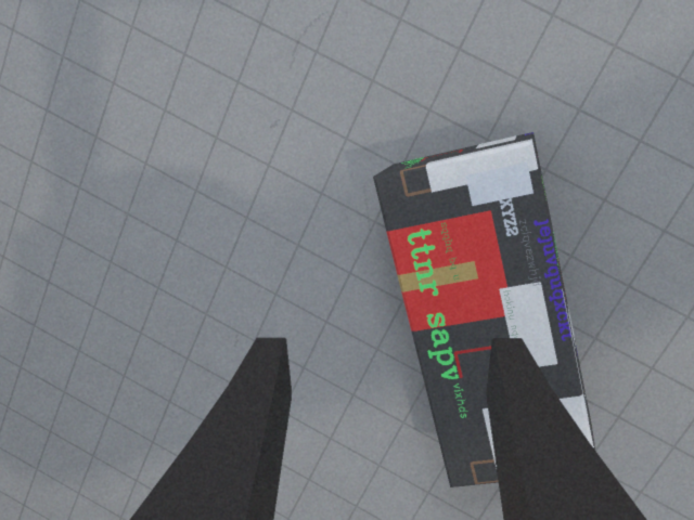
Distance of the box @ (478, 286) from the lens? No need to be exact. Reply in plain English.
The z-distance from the camera to the box @ (478, 286) is 165 millimeters.
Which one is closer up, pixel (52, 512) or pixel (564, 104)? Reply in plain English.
Of pixel (52, 512) and pixel (564, 104), the lower depth value goes to pixel (564, 104).
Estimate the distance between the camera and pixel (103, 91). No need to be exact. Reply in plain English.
The distance from the camera to pixel (103, 91) is 206 millimeters.
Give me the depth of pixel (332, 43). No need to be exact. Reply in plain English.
The distance from the camera to pixel (332, 43) is 185 millimeters.
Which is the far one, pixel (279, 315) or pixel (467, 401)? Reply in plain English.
Comparing how far pixel (279, 315) and pixel (467, 401) are from the camera, the farther is pixel (279, 315).
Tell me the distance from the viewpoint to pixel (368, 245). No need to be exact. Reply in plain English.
The camera's distance to pixel (368, 245) comes out to 197 millimeters.
